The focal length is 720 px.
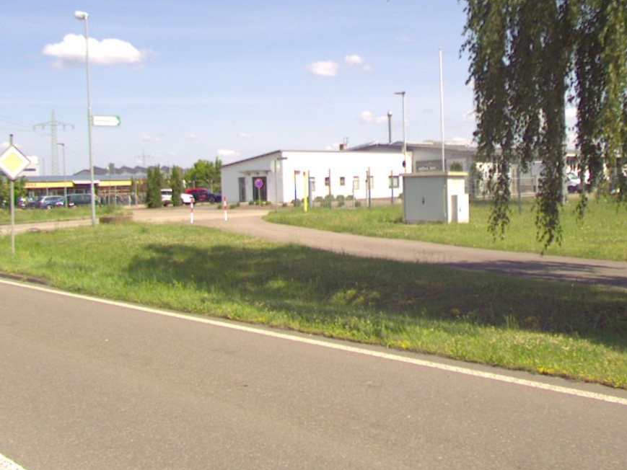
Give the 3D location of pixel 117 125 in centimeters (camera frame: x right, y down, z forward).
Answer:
(-755, -416, 2836)

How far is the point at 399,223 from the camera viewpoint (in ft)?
83.8

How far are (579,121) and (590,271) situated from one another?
3829mm

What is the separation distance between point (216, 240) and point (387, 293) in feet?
31.5

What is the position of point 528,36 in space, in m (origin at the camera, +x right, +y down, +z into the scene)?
(2.89, -2.59, 9.37)

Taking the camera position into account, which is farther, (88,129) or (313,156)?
(313,156)

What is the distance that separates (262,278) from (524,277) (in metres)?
4.98

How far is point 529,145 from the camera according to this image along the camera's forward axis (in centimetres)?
944

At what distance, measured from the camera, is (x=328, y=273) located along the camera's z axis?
518 inches

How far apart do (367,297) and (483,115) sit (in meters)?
3.67

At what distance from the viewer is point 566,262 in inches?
524

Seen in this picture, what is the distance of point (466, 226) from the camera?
877 inches

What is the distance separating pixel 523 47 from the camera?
9332 millimetres

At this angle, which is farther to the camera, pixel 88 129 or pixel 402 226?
pixel 88 129

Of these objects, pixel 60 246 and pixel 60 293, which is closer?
pixel 60 293

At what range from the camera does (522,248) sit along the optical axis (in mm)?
15793

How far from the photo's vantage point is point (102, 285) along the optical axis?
39.8ft

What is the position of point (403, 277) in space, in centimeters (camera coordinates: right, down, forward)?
(152, 69, 1202)

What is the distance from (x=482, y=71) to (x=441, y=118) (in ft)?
106

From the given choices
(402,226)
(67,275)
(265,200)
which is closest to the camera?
(67,275)

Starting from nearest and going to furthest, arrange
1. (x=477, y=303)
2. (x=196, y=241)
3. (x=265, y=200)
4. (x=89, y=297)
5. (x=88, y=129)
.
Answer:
(x=477, y=303)
(x=89, y=297)
(x=196, y=241)
(x=88, y=129)
(x=265, y=200)

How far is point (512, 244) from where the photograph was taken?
16.4m

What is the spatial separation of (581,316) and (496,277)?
7.54 feet
